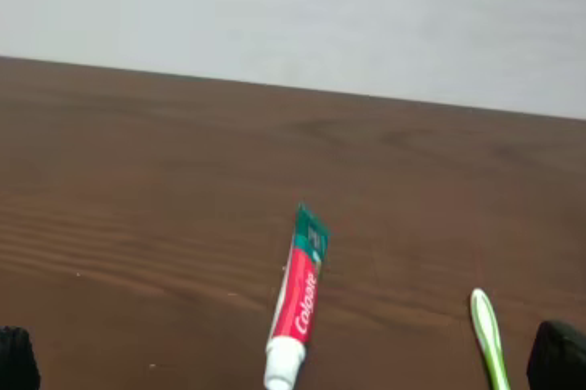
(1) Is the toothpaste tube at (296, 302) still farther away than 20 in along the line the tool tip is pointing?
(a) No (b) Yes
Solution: a
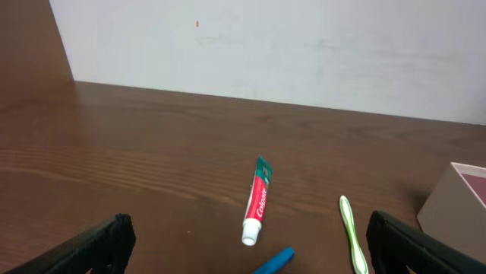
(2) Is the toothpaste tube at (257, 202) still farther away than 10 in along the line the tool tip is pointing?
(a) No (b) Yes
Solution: a
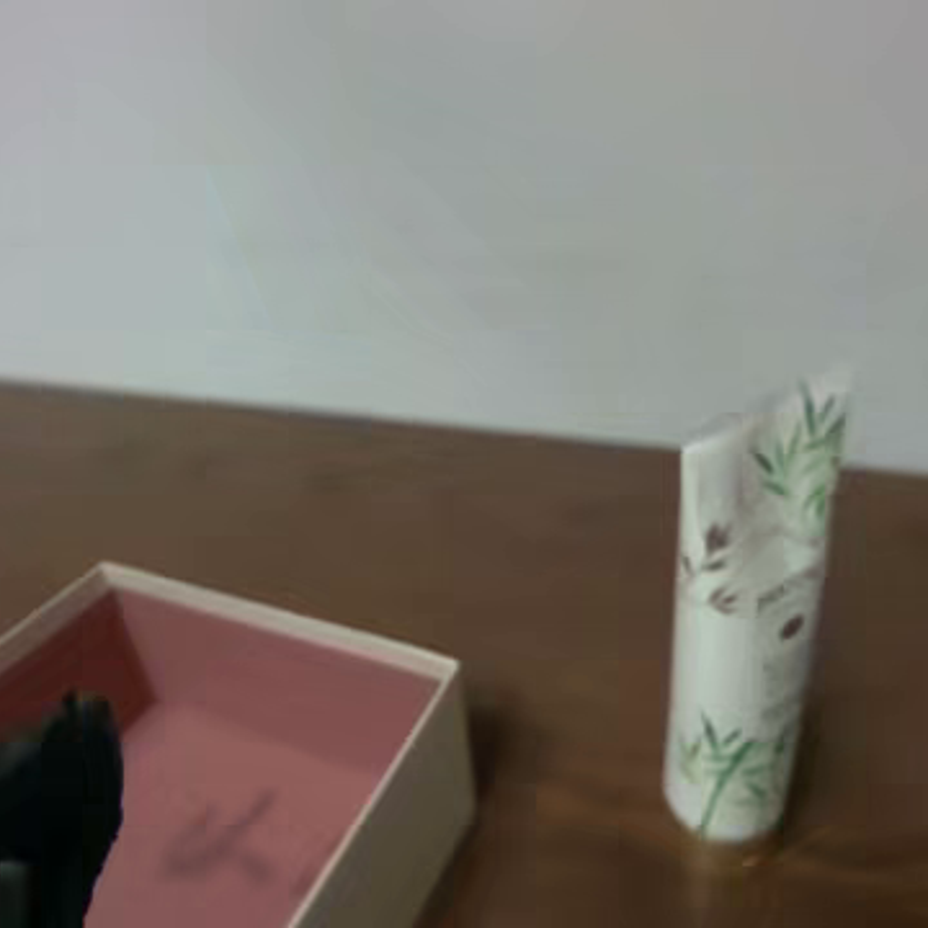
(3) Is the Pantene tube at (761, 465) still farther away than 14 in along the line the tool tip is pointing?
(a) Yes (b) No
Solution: b
